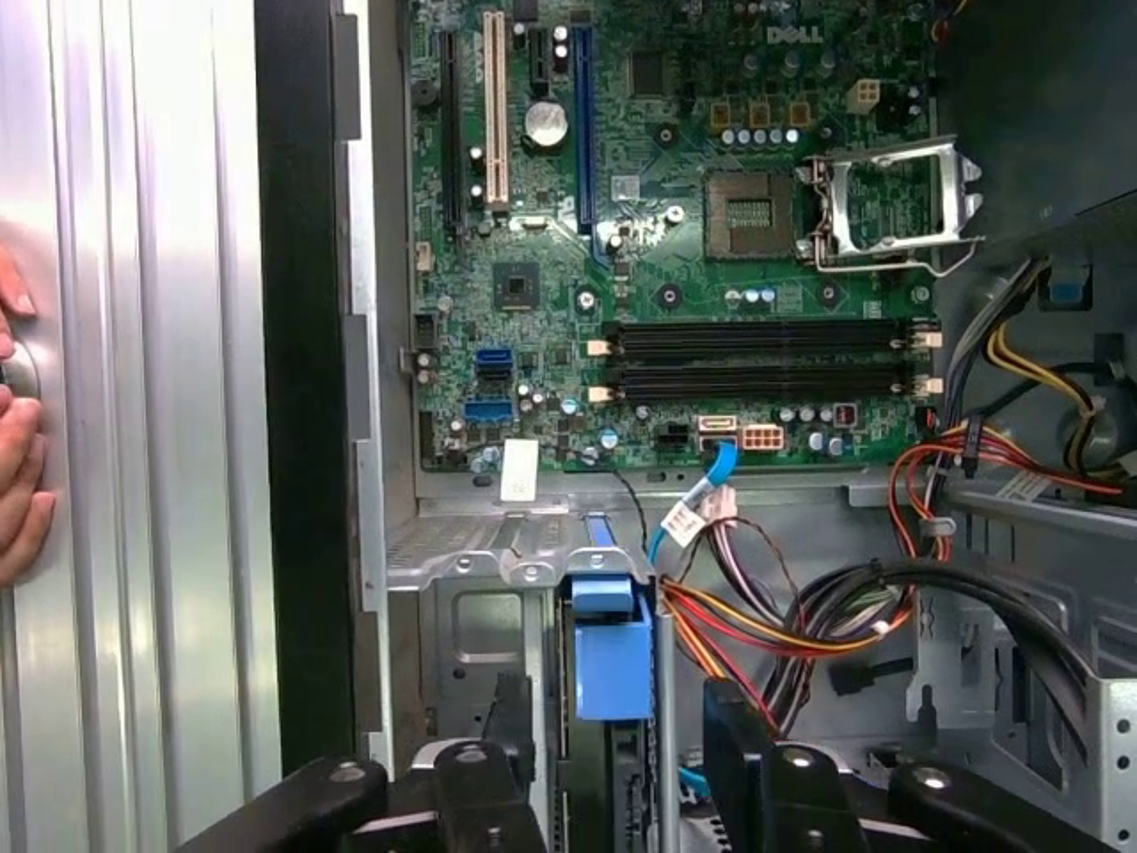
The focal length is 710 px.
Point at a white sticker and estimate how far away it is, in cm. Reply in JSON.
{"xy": [523, 452], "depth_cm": 27.6}
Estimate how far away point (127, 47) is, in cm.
34.0
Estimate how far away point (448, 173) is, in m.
0.321
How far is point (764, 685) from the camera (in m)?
0.332
